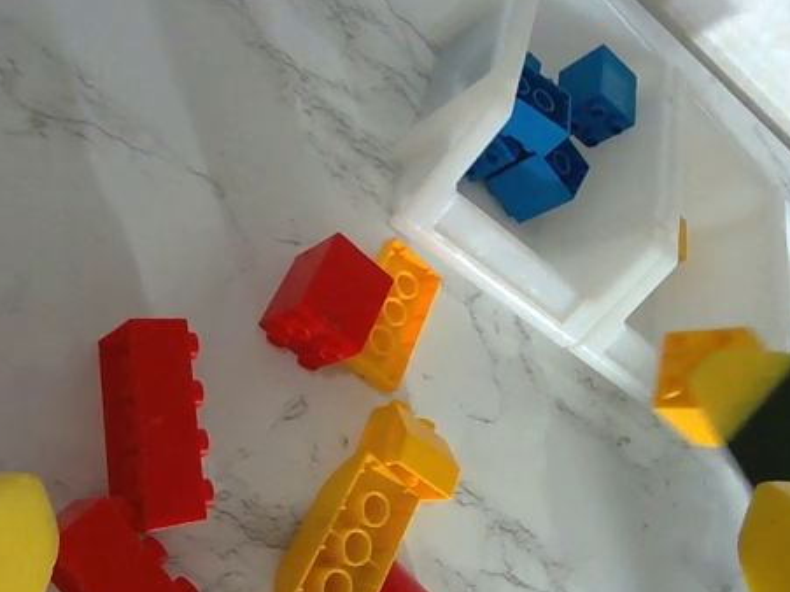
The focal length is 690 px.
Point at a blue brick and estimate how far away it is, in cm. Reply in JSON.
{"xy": [599, 84], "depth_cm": 36.5}
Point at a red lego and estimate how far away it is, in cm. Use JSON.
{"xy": [328, 302], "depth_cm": 25.8}
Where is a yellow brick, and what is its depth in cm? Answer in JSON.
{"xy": [382, 363], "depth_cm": 29.4}
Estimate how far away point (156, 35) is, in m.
0.28
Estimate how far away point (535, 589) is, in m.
0.33
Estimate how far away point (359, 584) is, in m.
0.25
